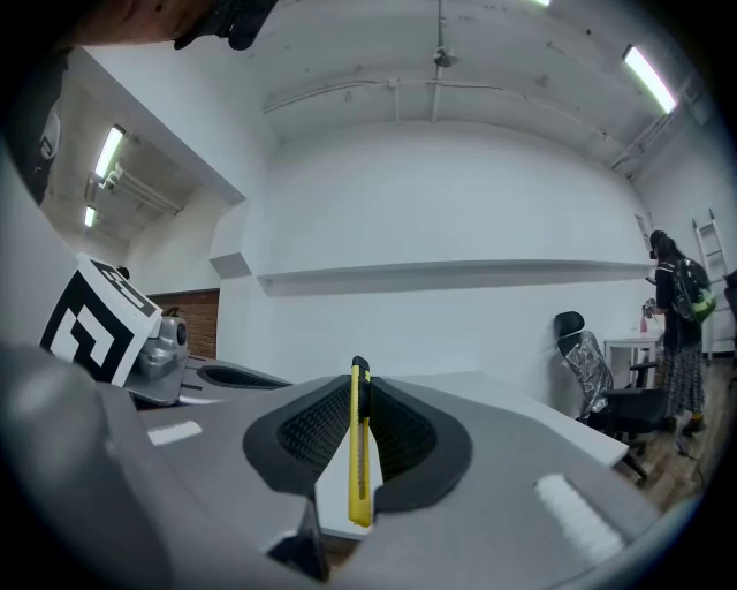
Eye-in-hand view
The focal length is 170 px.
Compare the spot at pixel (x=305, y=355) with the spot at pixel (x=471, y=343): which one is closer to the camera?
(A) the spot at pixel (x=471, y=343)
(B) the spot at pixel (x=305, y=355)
A
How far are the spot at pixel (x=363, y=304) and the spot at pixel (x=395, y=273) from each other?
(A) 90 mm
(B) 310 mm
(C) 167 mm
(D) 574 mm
B
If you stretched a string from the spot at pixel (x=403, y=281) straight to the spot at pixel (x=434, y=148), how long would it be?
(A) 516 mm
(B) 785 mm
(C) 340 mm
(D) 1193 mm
D
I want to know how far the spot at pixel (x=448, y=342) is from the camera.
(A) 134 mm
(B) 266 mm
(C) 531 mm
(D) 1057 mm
D
